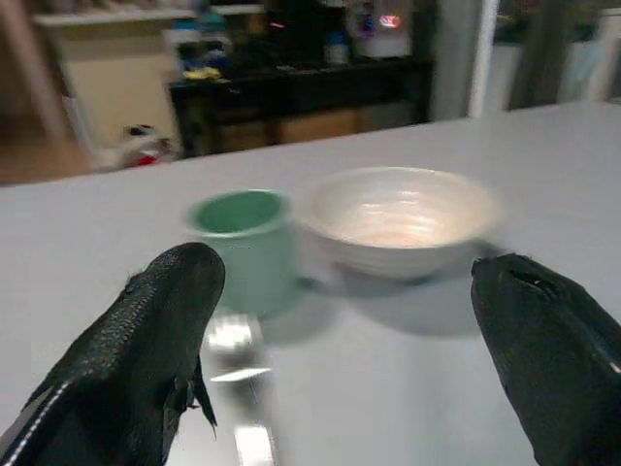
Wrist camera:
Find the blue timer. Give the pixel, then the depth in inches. Blue timer not found.
Where in the image do you see the cup, and how far from the camera (in inches)? (243, 243), 11.0 inches
